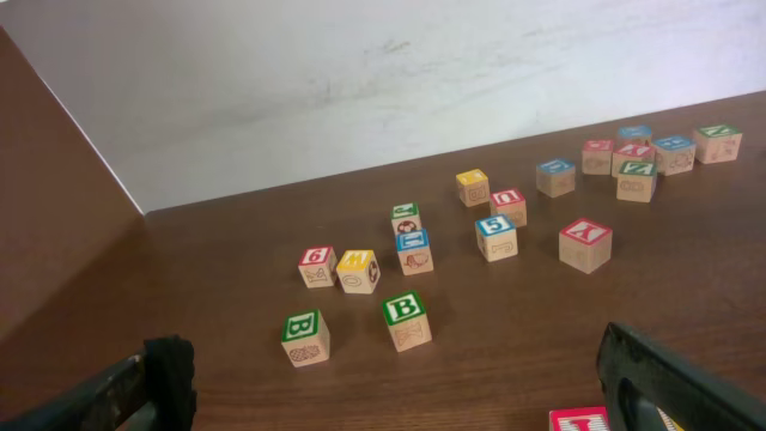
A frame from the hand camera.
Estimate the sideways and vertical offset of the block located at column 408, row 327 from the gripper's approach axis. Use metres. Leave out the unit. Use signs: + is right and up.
+0.019, -0.134
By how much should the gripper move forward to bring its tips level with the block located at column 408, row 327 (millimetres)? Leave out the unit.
158
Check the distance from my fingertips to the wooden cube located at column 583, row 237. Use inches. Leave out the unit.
11.1
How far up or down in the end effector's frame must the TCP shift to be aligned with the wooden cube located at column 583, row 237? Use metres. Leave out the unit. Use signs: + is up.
-0.085
